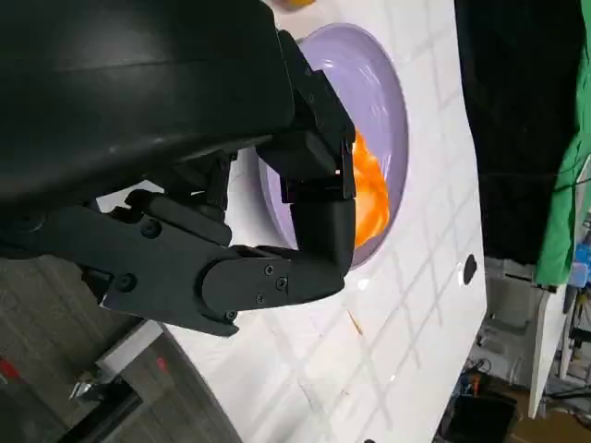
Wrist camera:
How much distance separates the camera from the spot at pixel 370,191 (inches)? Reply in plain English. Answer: The spot at pixel 370,191 sits 12.5 in from the camera.
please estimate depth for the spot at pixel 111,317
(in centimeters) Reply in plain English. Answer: The distance between the lens and the spot at pixel 111,317 is 86.7 cm.
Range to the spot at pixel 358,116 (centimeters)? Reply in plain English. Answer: From the lens, the spot at pixel 358,116 is about 34.3 cm away.
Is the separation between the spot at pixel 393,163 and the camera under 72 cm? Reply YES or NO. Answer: YES
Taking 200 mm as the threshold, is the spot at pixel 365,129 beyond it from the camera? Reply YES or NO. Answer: YES
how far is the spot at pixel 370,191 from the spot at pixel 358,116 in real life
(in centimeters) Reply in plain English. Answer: A string stretched from the spot at pixel 358,116 to the spot at pixel 370,191 would measure 7.8 cm.
